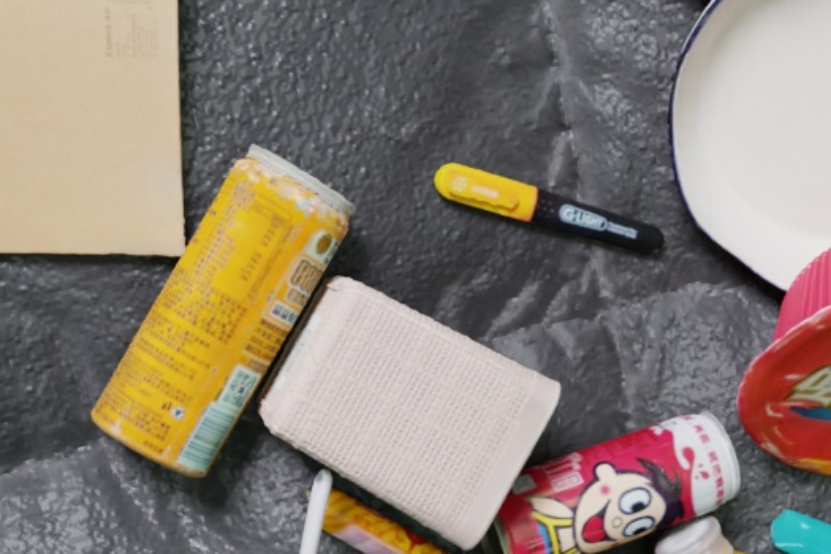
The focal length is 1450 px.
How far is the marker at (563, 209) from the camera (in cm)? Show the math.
Opposite edges: (433, 177), (664, 242)
Actual span across the line of sight ≈ 12.1 cm
Span in the image = √((664 − 433)² + (242 − 177)²) = 240 px
Depth = focal length × actual span ÷ span in the image = 1450 × 12.1 ÷ 240 = 73.1 cm
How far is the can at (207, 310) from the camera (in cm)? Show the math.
Opposite edges: (307, 172), (144, 457)
Actual span across the line of sight ≈ 15.0 cm
Span in the image = √((307 − 144)² + (457 − 172)²) = 328 px
Depth = focal length × actual span ÷ span in the image = 1450 × 15.0 ÷ 328 = 66.3 cm
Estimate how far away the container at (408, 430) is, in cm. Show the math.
Opposite edges: (294, 342), (521, 471)
Actual span across the line of sight ≈ 12.4 cm
Span in the image = √((521 − 294)² + (471 − 342)²) = 261 px
Depth = focal length × actual span ÷ span in the image = 1450 × 12.4 ÷ 261 = 68.9 cm
